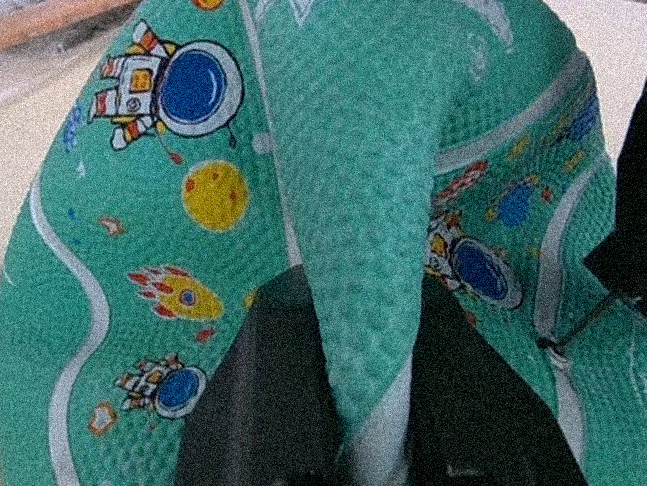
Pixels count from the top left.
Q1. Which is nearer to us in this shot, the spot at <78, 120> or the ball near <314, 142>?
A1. ball near <314, 142>

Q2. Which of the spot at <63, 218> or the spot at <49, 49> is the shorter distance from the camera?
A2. spot at <63, 218>

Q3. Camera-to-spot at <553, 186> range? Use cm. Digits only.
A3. 13.5

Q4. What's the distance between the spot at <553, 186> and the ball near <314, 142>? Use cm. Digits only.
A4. 8.0

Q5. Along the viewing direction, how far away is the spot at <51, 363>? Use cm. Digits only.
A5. 11.3

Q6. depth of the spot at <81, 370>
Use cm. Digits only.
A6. 11.1

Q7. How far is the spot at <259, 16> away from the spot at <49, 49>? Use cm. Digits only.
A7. 37.5

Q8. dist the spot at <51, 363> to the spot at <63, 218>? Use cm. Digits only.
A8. 2.8

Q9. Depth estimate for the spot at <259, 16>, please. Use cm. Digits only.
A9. 9.2

